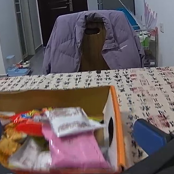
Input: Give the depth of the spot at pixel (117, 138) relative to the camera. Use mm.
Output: 256 mm
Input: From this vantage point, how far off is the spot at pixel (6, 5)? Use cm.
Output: 286 cm
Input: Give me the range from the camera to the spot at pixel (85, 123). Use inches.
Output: 11 in
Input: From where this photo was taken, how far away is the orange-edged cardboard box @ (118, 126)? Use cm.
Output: 27 cm
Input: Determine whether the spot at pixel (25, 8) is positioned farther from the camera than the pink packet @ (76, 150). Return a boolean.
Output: true
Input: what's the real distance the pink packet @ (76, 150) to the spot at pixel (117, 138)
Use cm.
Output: 6 cm
